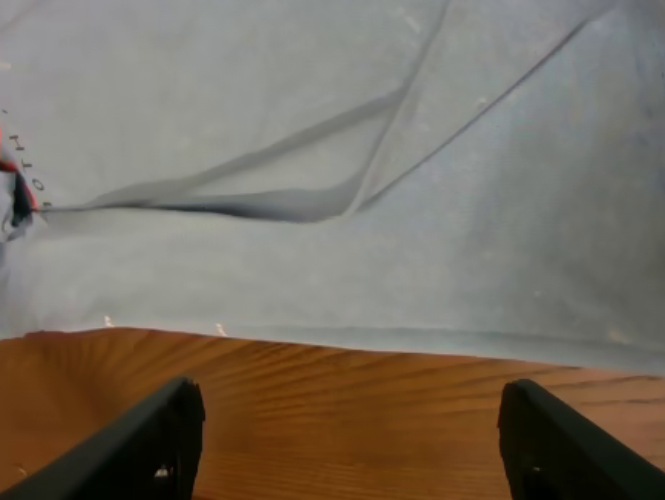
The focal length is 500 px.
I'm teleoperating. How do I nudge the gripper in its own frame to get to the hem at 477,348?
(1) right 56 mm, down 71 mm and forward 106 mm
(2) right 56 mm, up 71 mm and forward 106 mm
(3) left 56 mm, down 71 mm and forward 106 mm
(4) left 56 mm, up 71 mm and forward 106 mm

1

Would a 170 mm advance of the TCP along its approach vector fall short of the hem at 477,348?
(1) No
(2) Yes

1

